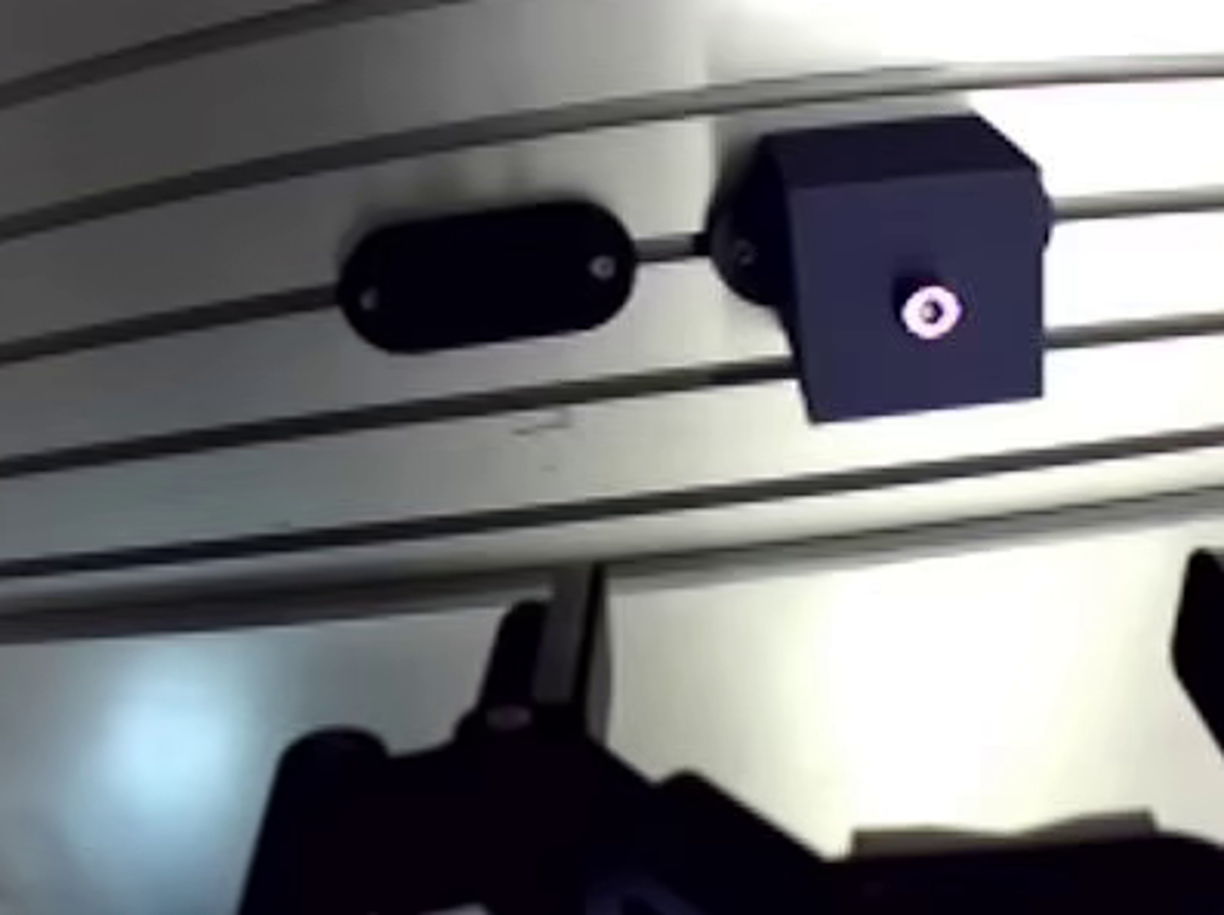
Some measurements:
1. The flat black oval holder — how long is it?
10.7 centimetres
2. To grasp the flat black oval holder, what opening width is needed?
4.7 centimetres
3. Which is farther away in this picture, the flat black oval holder or the dark blue block?
the flat black oval holder
4. i need the depth for the slotted table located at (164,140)
37.9 centimetres
